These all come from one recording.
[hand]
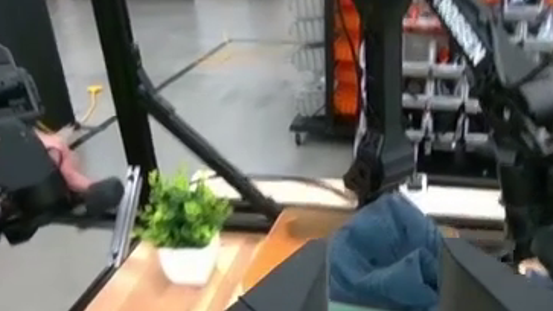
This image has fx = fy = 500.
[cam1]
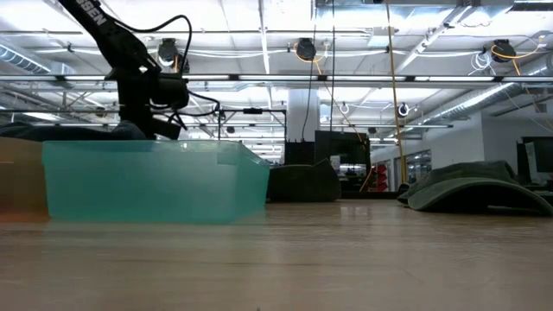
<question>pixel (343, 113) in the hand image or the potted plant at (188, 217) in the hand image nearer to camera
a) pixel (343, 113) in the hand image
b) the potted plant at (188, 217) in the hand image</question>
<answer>b</answer>
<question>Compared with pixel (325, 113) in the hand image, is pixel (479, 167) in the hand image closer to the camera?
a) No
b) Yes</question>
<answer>b</answer>
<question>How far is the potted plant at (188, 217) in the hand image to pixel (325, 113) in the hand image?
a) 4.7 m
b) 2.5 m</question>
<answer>b</answer>
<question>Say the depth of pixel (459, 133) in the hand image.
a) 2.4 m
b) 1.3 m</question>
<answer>a</answer>
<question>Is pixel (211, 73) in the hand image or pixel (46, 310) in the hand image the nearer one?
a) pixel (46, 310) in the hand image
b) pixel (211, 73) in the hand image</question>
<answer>a</answer>
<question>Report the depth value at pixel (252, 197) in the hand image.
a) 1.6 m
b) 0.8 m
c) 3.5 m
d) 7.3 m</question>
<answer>b</answer>
